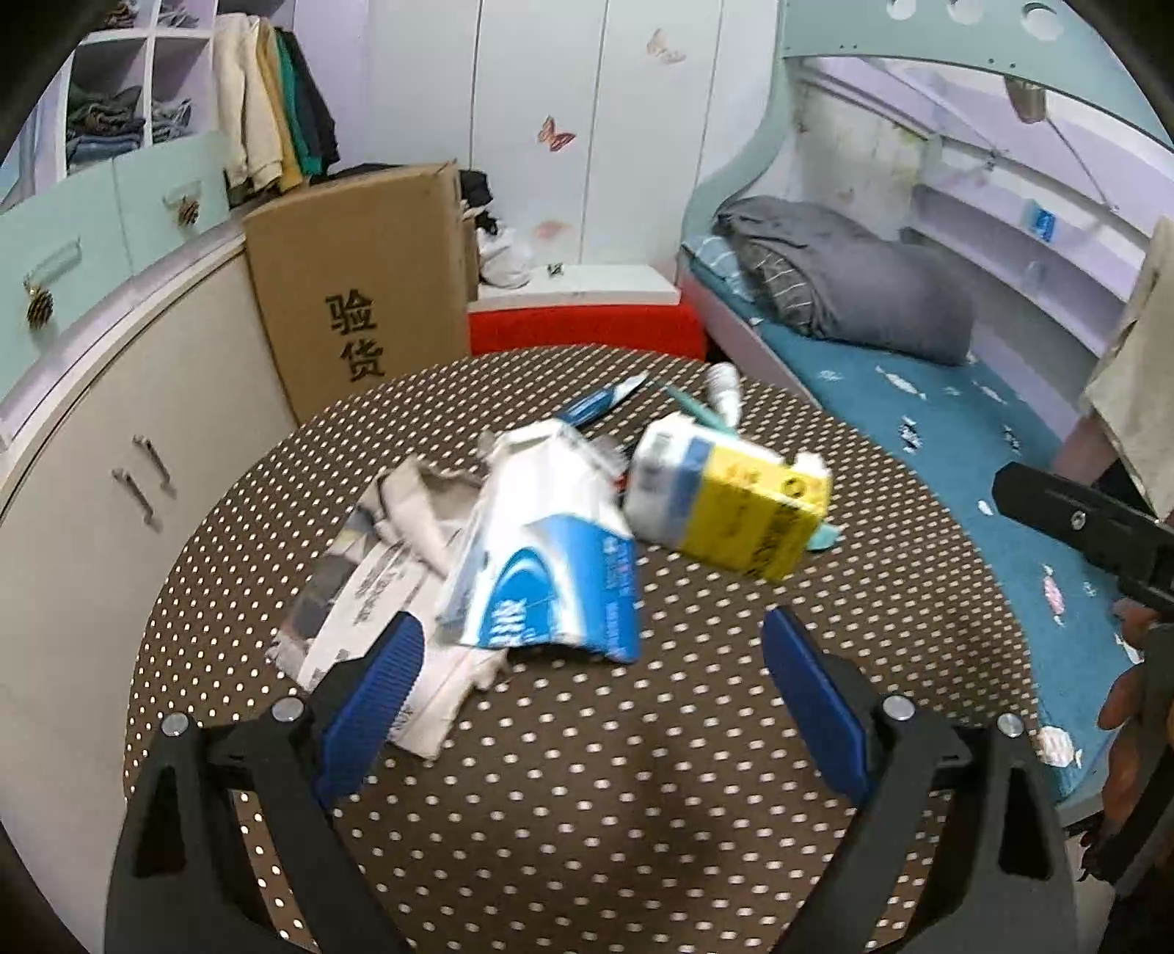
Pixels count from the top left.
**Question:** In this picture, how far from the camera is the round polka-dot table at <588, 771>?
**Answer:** 15.8 cm

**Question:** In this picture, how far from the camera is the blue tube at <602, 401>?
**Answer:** 31.5 cm

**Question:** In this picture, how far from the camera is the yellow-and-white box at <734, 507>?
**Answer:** 20.5 cm

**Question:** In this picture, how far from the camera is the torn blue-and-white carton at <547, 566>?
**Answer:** 18.9 cm

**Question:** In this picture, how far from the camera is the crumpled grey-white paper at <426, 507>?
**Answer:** 21.2 cm

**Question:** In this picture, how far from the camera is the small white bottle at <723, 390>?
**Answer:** 32.3 cm

